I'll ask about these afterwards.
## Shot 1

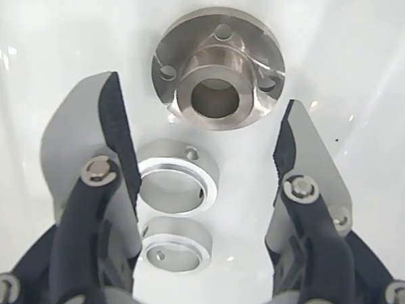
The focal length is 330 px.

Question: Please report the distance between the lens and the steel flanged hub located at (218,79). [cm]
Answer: 12

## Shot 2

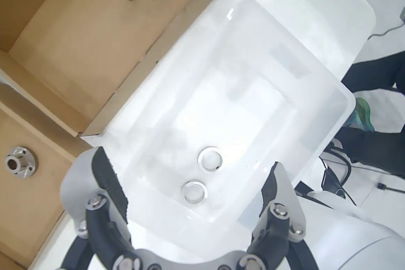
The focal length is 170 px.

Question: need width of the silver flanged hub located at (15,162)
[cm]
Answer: 5

